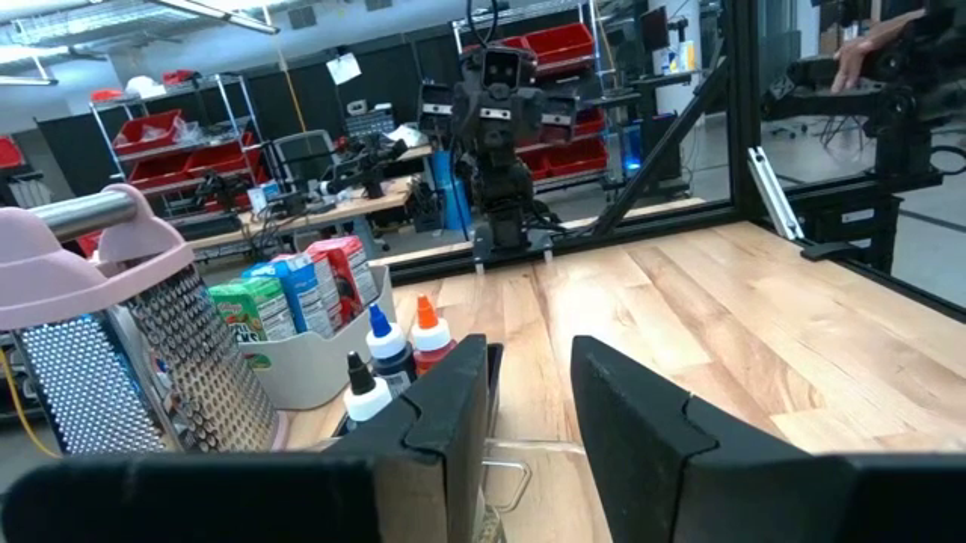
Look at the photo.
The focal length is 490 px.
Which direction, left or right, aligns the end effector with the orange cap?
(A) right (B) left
B
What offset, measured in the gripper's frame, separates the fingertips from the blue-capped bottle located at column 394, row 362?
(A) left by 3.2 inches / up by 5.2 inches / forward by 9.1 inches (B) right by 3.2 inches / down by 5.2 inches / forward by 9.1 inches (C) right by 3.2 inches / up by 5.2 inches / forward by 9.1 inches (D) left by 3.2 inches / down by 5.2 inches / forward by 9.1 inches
D
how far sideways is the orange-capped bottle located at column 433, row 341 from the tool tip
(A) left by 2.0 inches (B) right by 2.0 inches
A
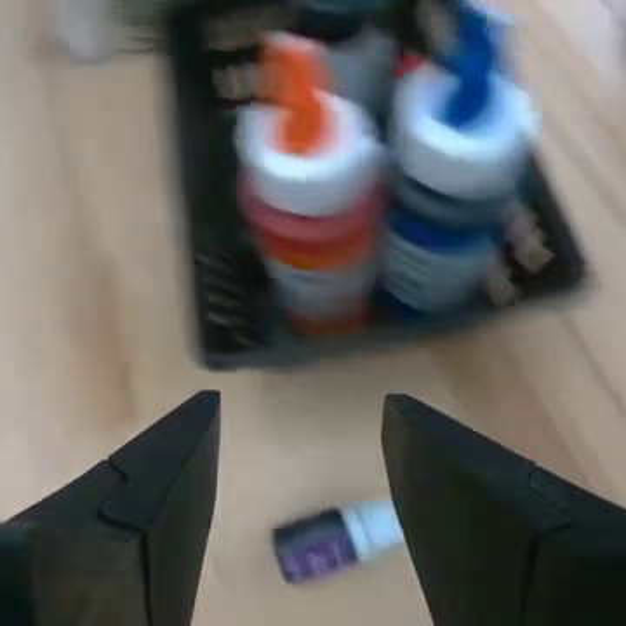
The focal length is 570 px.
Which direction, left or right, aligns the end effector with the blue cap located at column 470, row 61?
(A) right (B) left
A
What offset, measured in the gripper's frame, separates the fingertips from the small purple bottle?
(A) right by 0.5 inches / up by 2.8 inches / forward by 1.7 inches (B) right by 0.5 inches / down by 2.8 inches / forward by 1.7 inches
B
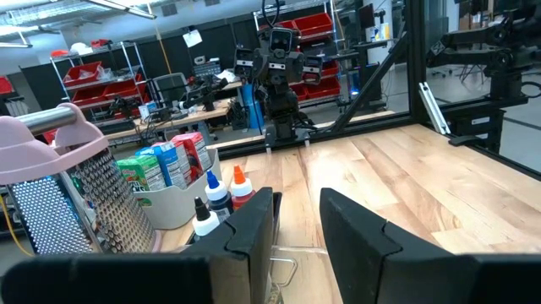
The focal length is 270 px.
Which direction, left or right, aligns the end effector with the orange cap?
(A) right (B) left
B
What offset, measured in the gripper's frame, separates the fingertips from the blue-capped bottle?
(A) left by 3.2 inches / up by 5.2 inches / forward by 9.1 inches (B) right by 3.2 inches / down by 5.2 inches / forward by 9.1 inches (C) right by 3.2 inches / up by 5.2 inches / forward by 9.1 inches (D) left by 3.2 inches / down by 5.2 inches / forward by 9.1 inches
D
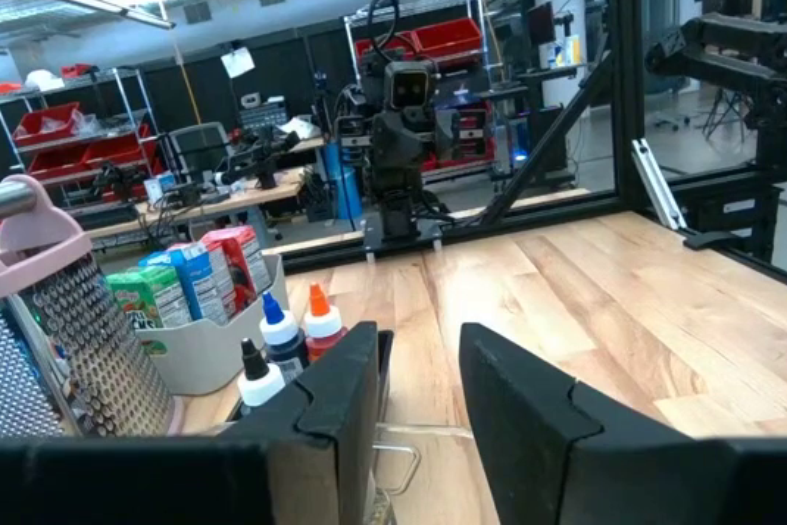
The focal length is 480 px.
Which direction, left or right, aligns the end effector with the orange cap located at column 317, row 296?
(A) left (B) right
A
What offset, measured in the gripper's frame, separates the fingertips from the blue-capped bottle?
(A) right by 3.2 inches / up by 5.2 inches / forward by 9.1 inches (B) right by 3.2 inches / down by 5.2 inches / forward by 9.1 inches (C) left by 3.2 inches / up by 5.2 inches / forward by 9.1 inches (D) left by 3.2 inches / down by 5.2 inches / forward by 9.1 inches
D
